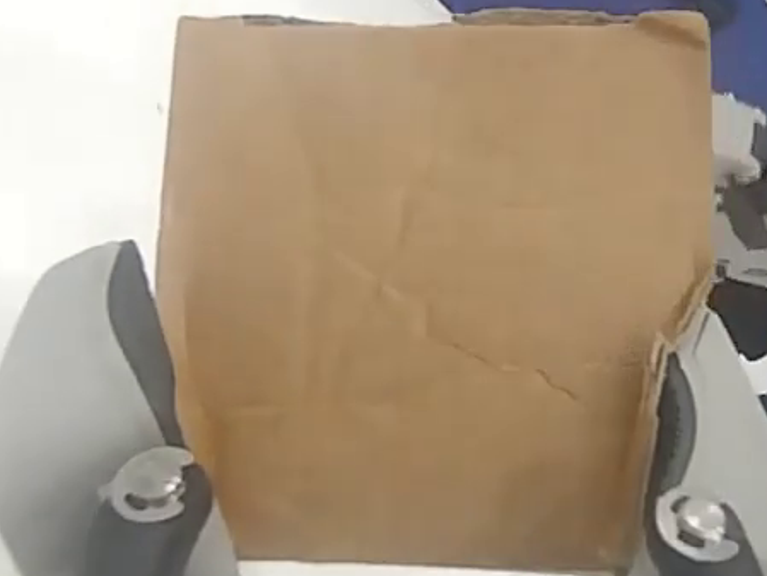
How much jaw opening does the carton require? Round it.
I'd put it at 8 cm.

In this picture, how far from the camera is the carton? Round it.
Around 12 cm.

